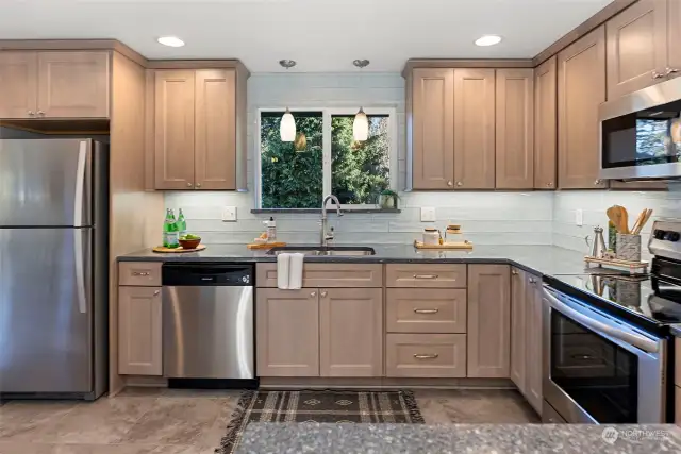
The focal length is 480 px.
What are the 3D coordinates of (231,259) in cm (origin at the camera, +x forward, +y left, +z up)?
(303, 69, -21)

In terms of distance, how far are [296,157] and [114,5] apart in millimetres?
1692

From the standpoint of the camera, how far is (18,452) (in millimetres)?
2361

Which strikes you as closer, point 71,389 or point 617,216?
point 617,216

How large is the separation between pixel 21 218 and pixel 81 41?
115cm

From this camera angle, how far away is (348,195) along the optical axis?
3.83 metres

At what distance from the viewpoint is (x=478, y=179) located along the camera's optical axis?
3414 millimetres

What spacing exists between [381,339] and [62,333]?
77.3 inches

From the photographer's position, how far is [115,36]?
9.68ft

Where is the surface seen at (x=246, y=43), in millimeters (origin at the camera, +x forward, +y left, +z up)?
(3070, 607, 1187)

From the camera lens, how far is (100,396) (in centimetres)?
302

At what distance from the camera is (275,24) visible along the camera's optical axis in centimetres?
276

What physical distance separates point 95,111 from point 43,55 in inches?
18.9

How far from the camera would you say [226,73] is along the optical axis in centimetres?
342

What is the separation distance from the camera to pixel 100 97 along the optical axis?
2.99 meters

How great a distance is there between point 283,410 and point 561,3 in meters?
2.72

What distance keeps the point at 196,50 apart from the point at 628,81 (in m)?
2.58

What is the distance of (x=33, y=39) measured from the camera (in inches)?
117

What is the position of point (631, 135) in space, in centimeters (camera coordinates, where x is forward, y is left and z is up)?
(213, -130, 41)

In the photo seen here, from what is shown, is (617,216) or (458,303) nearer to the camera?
(617,216)

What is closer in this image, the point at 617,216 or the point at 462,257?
the point at 617,216
